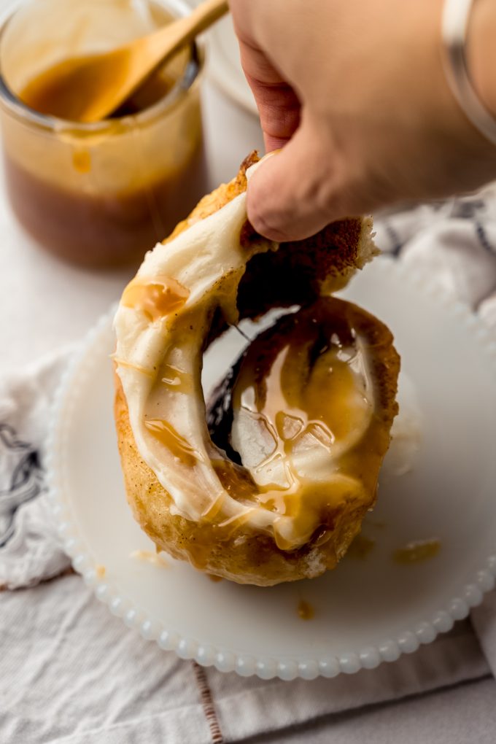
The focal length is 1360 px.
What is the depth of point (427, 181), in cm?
32.2
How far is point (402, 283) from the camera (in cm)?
49.8
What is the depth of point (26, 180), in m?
0.516
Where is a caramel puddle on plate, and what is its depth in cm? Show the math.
Position in the image: (417, 551)
Edge pixels: (392, 559), (440, 545)
Apparent size = √((440 − 392)² + (559 − 545)²) = 50 px
Real size ≈ 1.6 cm
Distance from the camera = focal length × real size ÷ apparent size = 1360 × 1.6 ÷ 50 = 43.5 cm
